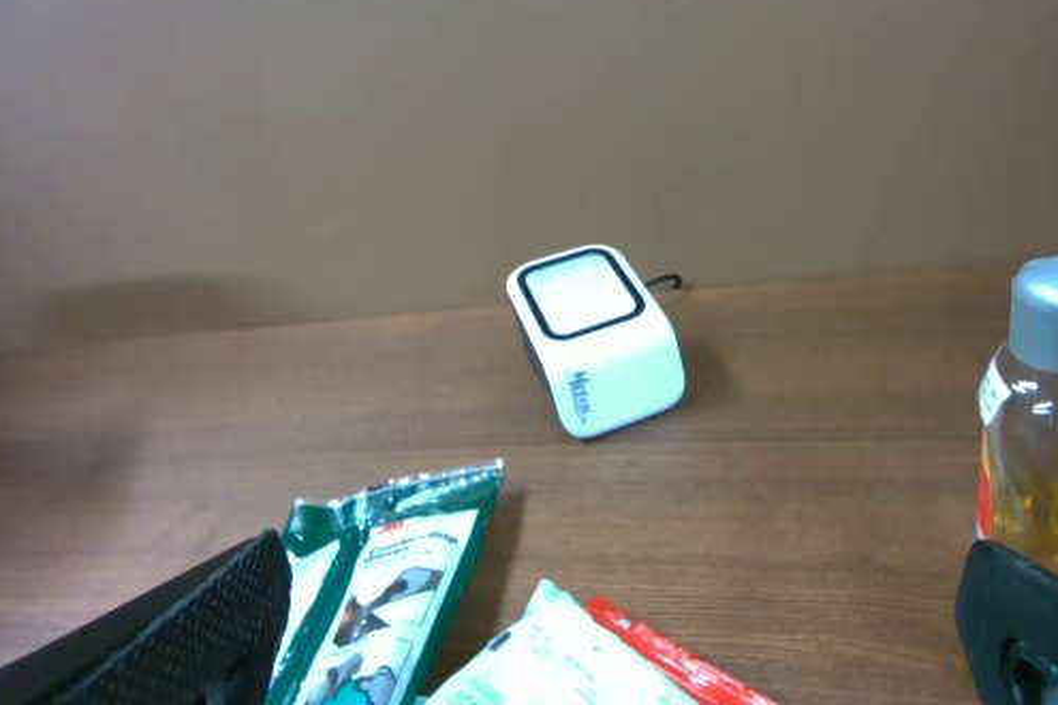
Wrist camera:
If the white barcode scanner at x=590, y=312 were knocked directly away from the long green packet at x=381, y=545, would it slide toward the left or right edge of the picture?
right

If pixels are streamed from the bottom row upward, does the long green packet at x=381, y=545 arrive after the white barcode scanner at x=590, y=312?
no

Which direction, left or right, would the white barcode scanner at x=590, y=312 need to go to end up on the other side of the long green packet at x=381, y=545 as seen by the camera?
left

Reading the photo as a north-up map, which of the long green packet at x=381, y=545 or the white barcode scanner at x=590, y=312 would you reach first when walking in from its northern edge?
the white barcode scanner

